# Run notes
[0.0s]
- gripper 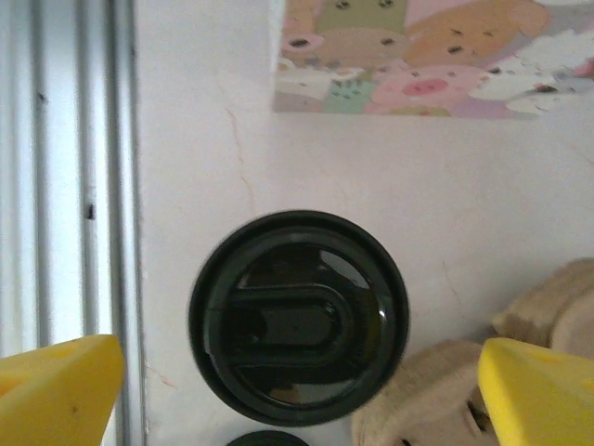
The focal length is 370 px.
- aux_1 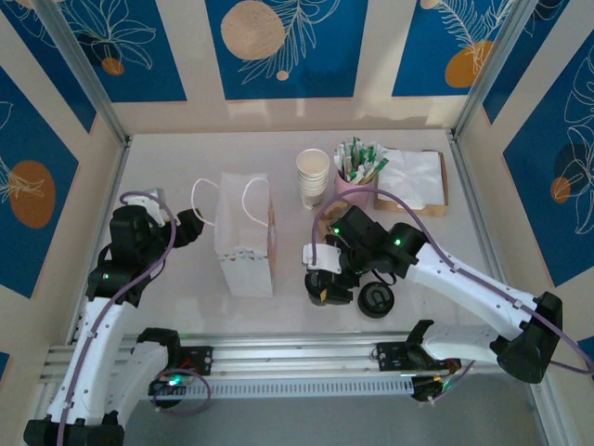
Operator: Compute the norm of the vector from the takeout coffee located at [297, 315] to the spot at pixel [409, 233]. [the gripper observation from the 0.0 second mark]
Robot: 157 millimeters
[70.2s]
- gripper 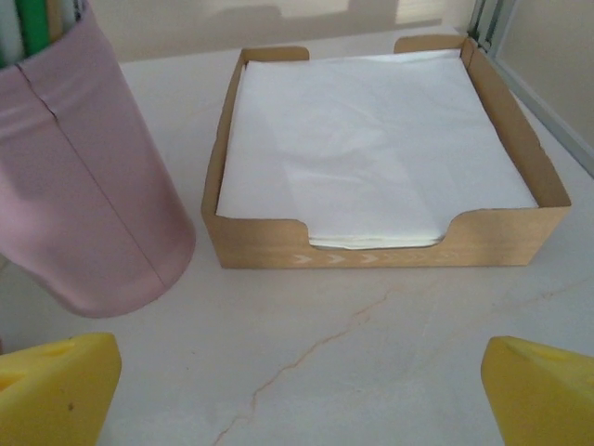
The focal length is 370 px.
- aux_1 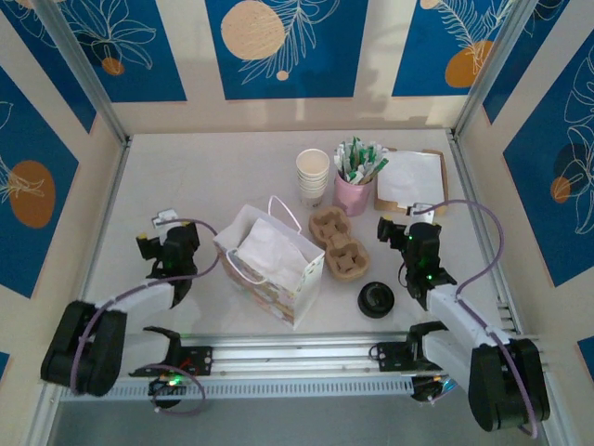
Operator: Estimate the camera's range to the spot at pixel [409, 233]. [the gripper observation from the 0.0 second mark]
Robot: 270 millimeters
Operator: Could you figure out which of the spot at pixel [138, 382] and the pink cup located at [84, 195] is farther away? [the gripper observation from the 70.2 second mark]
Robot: the spot at pixel [138, 382]
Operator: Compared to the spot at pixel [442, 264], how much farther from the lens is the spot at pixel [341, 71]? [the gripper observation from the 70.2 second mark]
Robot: 90 millimeters
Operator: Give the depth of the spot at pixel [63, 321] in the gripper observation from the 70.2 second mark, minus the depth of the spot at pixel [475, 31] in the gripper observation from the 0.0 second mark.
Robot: 63 millimeters
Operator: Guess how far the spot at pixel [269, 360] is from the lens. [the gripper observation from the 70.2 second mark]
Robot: 209 millimeters
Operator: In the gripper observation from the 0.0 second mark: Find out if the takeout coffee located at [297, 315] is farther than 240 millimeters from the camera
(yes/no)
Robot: no
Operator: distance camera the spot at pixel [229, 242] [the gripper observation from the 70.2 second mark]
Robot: 225 millimeters
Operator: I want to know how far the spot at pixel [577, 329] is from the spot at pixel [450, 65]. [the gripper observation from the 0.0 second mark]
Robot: 159 millimeters
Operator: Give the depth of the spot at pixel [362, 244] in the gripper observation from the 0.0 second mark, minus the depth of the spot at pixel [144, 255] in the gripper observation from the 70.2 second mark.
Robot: -66 millimeters
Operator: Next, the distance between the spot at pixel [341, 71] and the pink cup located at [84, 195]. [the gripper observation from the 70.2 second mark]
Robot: 247 millimeters
